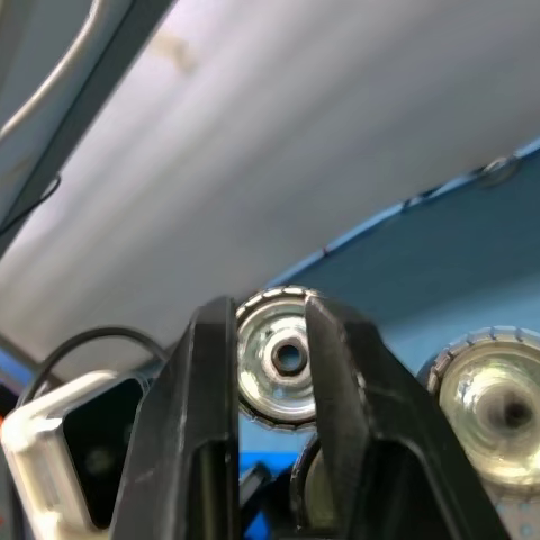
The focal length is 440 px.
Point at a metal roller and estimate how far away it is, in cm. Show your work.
Position in the image: (273, 357)
Endpoints: (275, 426), (276, 288)
Span in the image = sqrt((276 - 275)**2 + (426 - 288)**2) = 138 px
True span ~ 3.4 cm
Distance = focal length * true span / span in the image = 440 * 3.4 / 138 = 10.8 cm
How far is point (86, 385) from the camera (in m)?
0.148
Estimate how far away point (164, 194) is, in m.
0.756
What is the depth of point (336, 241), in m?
0.723
